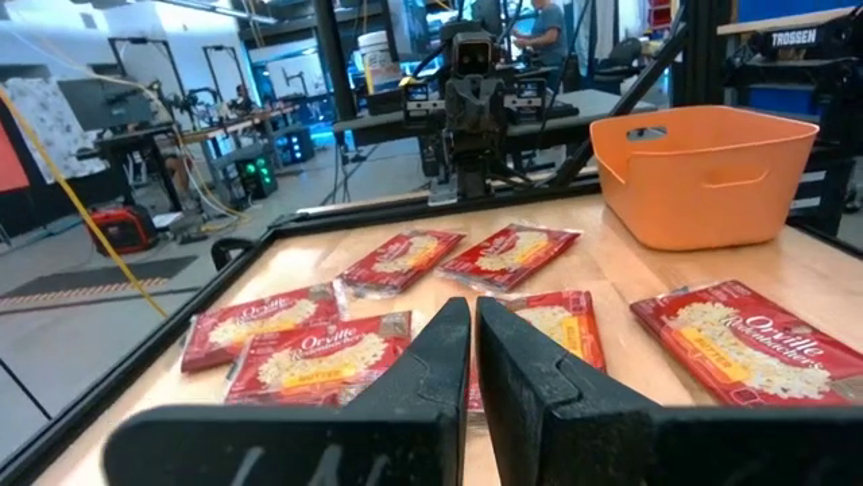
From the hand's current position, the basket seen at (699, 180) is to the right.
I need to move sideways to line up with the red packet seen at (301, 308), and the move is 16.3 centimetres left.
Measured along the approach axis, the fingertips are short of the basket by 35.3 centimetres.
